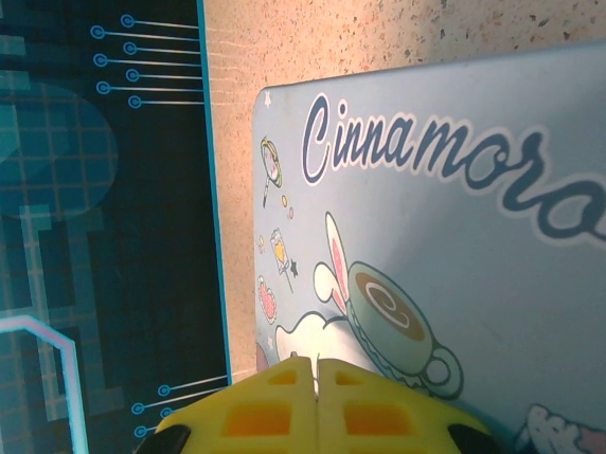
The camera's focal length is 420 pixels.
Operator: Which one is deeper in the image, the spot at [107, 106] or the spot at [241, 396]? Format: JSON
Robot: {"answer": "spot at [107, 106]"}
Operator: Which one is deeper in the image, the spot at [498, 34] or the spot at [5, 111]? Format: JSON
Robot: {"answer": "spot at [5, 111]"}
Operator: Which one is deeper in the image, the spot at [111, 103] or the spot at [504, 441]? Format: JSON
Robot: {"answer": "spot at [111, 103]"}
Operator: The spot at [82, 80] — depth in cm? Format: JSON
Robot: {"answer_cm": 56.1}
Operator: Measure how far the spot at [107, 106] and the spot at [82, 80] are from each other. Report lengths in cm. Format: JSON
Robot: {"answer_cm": 4.4}
